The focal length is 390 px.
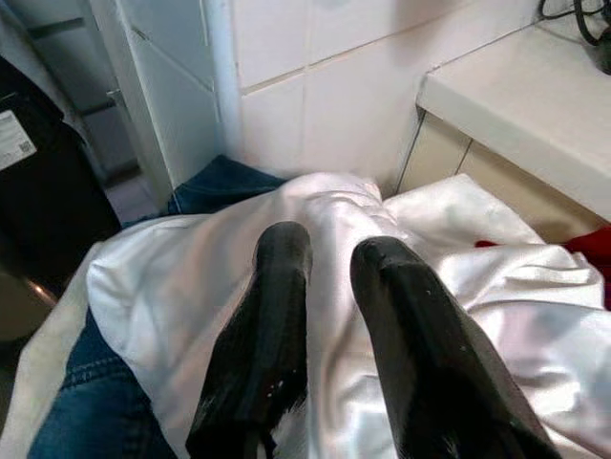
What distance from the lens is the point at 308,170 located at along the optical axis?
13.31 inches

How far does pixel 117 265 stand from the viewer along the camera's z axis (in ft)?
0.617

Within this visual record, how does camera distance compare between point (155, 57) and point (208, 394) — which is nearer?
point (208, 394)

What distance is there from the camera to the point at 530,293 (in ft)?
0.679

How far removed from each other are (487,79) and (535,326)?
24.6 cm

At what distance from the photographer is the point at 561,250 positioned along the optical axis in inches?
9.00

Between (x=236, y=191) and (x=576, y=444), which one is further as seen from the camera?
(x=236, y=191)

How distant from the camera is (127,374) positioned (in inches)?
7.65

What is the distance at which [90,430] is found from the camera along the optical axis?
0.598ft

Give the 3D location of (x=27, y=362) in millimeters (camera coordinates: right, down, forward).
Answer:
(-159, 79, 221)

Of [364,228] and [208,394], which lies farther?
[364,228]

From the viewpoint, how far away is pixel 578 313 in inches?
7.72

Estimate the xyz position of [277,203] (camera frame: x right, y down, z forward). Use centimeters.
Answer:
(-1.5, -1.2, 21.7)

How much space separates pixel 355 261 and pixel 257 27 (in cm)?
17.3

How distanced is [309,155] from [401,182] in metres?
0.186

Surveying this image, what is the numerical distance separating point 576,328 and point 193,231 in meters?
0.201

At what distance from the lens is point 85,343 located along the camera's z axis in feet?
0.689
